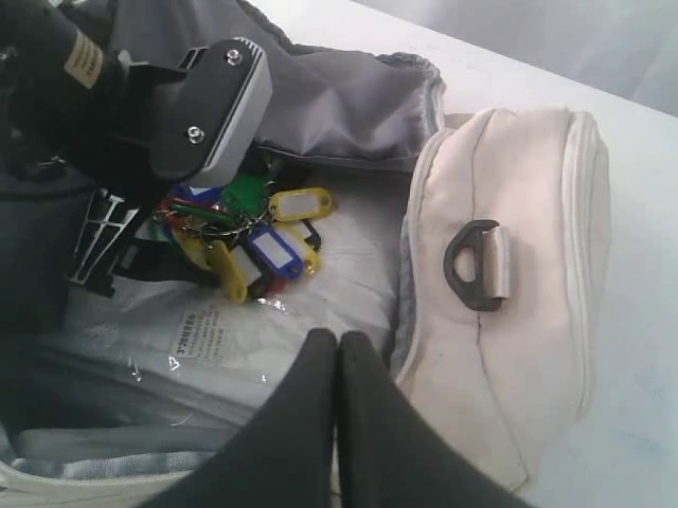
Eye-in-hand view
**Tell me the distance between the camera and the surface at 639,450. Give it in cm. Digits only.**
37.1

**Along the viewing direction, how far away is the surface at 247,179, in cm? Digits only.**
39.2

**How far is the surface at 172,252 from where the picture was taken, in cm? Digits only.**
32.3

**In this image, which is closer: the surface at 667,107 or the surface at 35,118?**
surface at 35,118

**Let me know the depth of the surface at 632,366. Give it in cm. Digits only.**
40.3

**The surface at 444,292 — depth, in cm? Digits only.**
25.9

